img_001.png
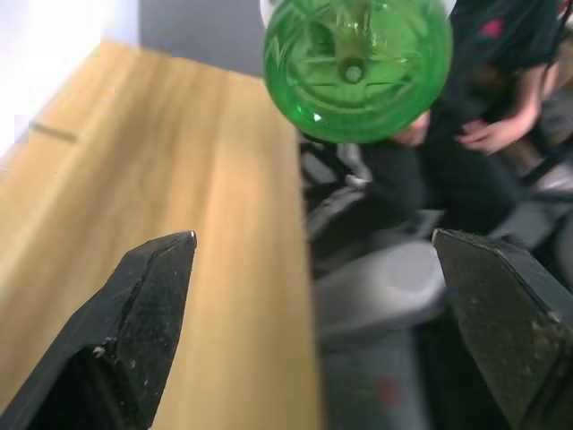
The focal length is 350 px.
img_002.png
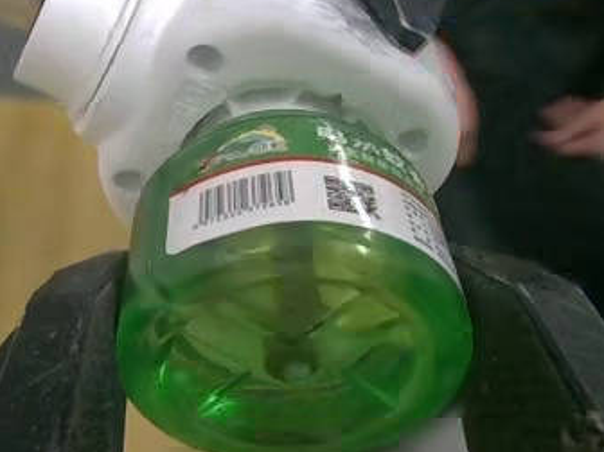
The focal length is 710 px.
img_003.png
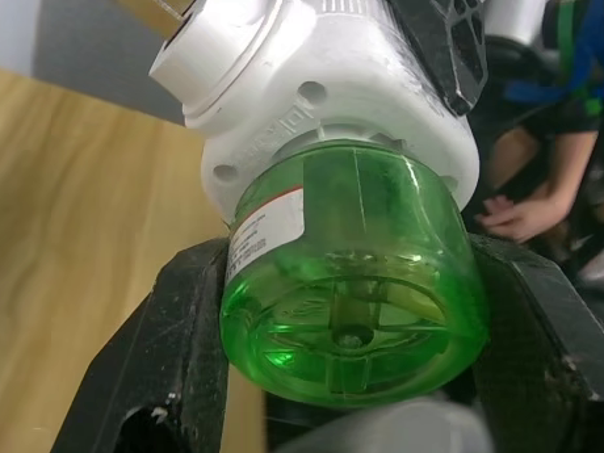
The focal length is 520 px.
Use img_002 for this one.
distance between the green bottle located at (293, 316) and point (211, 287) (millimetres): 10
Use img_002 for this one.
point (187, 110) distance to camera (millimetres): 105
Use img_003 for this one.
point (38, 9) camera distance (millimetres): 587
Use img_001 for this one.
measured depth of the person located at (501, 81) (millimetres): 890
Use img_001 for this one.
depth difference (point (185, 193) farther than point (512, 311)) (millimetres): 306
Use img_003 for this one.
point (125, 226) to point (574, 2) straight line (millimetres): 347
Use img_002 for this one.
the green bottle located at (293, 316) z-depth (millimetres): 81
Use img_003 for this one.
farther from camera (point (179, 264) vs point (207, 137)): point (207, 137)
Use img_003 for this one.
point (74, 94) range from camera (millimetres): 507
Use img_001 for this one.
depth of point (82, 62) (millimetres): 459
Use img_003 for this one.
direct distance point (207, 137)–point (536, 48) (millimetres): 212
